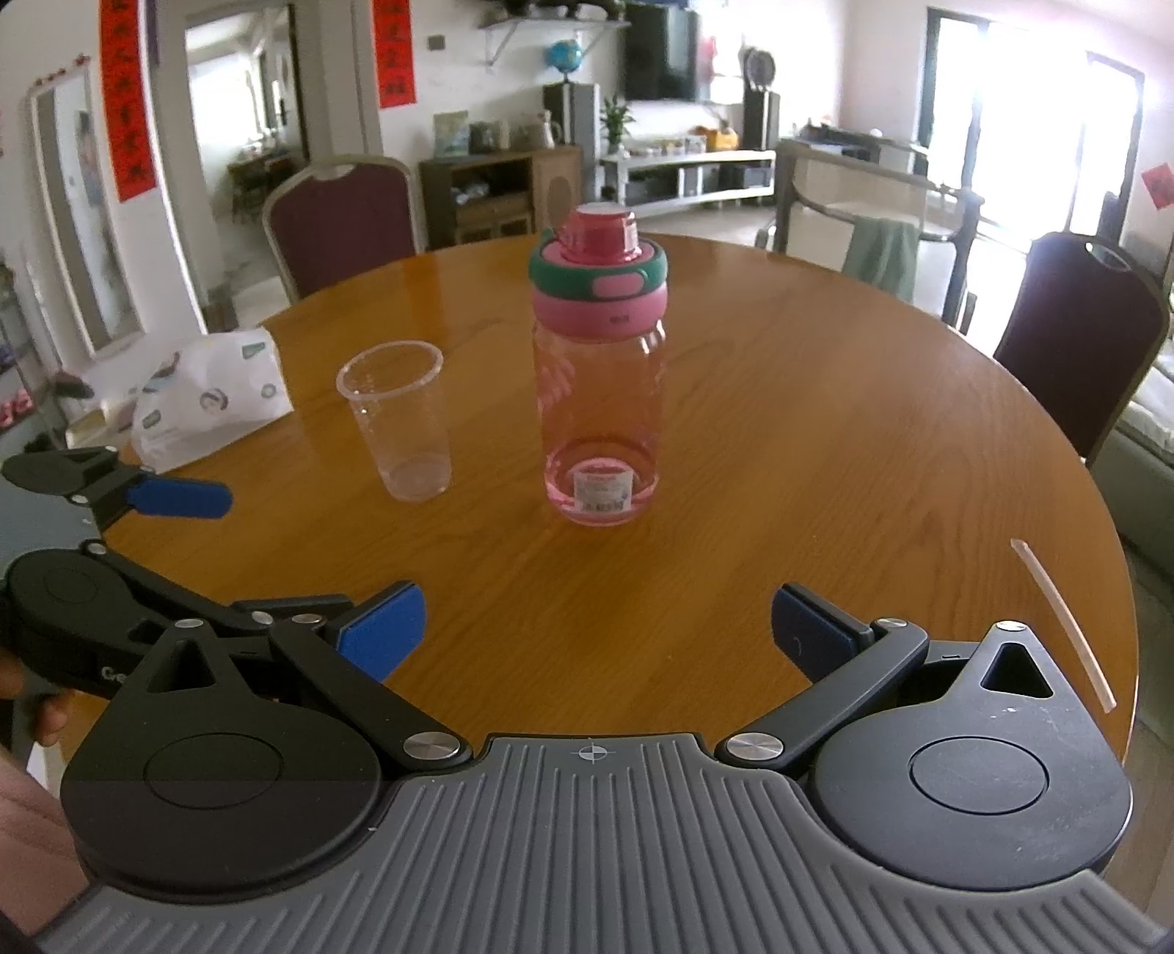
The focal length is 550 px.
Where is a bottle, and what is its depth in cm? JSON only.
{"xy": [601, 282], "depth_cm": 22.5}
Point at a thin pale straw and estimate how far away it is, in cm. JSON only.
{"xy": [1021, 548], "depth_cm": 28.3}
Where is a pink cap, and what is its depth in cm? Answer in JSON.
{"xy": [601, 233], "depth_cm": 22.3}
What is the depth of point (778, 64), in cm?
276.5
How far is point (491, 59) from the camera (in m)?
2.06
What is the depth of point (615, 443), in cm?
28.2
